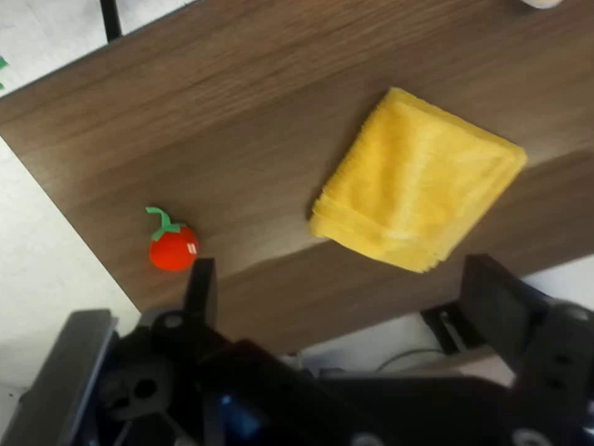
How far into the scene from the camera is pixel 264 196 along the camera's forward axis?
504 mm

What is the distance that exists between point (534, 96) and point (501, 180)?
0.294 ft

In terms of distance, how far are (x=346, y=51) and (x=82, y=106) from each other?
0.857 feet

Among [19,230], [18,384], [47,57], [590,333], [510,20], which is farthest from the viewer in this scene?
[18,384]

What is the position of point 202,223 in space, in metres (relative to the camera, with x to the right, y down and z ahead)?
(-0.108, 0.000, 0.513)

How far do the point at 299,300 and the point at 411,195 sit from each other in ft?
0.64

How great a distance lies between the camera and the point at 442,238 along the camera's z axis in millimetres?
536

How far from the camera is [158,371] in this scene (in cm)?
10.3

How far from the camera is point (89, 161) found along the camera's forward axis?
0.46m

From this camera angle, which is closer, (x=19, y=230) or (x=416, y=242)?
(x=416, y=242)

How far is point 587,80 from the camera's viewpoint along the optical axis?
18.48 inches

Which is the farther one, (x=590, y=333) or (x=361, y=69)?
(x=361, y=69)

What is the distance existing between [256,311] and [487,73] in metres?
0.38

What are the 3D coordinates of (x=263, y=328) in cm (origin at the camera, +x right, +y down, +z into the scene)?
(-4.5, 14.1, 60.5)

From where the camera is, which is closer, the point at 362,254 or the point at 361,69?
the point at 361,69

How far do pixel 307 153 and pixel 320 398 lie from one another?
41.3 centimetres

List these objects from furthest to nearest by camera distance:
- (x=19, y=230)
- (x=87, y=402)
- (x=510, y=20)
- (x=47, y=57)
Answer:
(x=19, y=230), (x=47, y=57), (x=510, y=20), (x=87, y=402)

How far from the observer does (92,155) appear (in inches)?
18.09

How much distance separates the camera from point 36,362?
5.102 ft

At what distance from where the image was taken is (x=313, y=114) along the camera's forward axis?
1.510ft

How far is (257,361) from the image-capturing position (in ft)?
0.31

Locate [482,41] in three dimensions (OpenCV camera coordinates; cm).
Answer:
(17.2, -16.9, 43.9)

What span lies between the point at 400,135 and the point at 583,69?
0.18 meters
